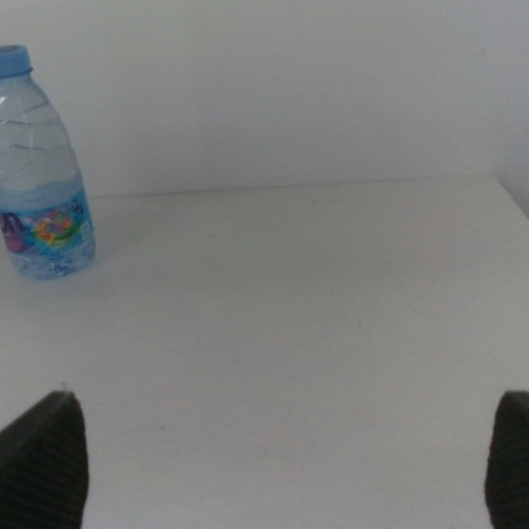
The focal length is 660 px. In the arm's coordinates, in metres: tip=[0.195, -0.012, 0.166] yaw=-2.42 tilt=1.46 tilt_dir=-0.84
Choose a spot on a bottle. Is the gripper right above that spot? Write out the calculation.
Bottle: pixel (33, 169)
Where the gripper would land: below the image
Error right in the image ≈ -0.168 m
Error up in the image ≈ 0.363 m
Image right, in the arm's axes = (cos(yaw), sin(yaw)) = (cos(-2.42), sin(-2.42)) = (-0.751, -0.661)
Image up, in the arm's axes = (-sin(yaw), cos(yaw)) = (0.661, -0.751)
Move = error right × image right + error up × image up = -0.168 × (-0.751, -0.661) + 0.363 × (0.661, -0.751) = (0.366, -0.162) m
Goal = tip + move = (0.195, -0.012) + (0.366, -0.162) = (0.561, -0.174) m
Length of the move = √(0.366² + (-0.162)²) = 0.400 m
Lined up (within 0.02 m)? 0.400 ≥ 0.02, so no
